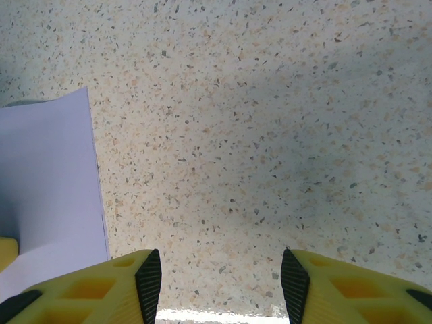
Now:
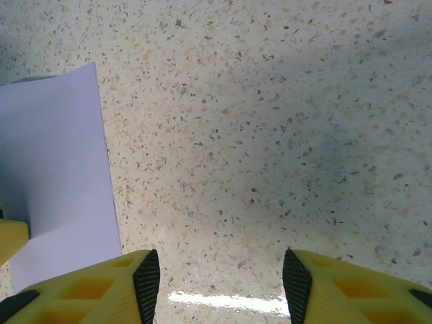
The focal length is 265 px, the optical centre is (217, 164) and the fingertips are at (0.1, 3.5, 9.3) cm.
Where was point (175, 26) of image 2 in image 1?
[160, 56]
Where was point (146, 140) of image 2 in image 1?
[135, 157]
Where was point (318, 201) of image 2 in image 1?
[288, 209]
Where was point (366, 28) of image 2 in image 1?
[321, 60]
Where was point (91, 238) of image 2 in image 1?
[80, 251]
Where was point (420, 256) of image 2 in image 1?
[374, 254]
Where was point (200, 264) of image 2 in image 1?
[184, 271]
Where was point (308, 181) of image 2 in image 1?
[279, 191]
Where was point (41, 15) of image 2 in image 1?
[37, 43]
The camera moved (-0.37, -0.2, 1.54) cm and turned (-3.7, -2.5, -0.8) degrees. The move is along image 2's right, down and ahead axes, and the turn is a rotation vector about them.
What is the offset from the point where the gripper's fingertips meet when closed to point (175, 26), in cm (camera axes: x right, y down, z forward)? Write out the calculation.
In image 1: (160, 56)
Lens distortion: small
Corrected for the turn = (160, 56) rotated by (3.7, 2.5, 0.8) degrees = (172, 36)
Shift in y = 36 - 26 = 10 px
Pixels from centre = 36 - 164 = -128 px
Depth = (focal length × move down - pixels from centre × move ahead) / shift = (265 × (-0.2) - (-128) × 1.54) / 10 = (-53 - (-197.12)) / 10 = 144.12 / 10 = 14.4 cm
Right of the camera = (x - centre x) × depth / focal length = (175 - 217) × 14.4 / 265 = -2.3 cm
Down from the camera = (y - centre y) × depth / focal length = (26 - 164) × 14.4 / 265 = -7.5 cm
From the fingertips = (right, down, depth) - fingertips = (-2.3, -7.5, 14.4) - (0.1, 3.5, 9.3) = (-2.4, -11.0, 5.1) cm
Is that point where the fingertips would close? no
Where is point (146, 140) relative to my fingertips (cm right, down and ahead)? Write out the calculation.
In image 1: (135, 157)
Lens distortion: small
Corrected for the turn = (135, 157) rotated by (3.7, 2.5, 0.8) degrees = (147, 139)
Shift in x = 147 - 146 = 1 px, too small to triangulate
Depth ≈ 15.5 cm
Right of the camera = (x - centre x) × depth / focal length = (146 - 217) × 15.5 / 265 = -4.2 cm
Down from the camera = (y - centre y) × depth / focal length = (140 - 164) × 15.5 / 265 = -1.4 cm
From the fingertips = (right, down, depth) - fingertips = (-4.2, -1.4, 15.5) - (0.1, 3.5, 9.3) = (-4.3, -4.9, 6.2) cm
Is that point where the fingertips would close? no
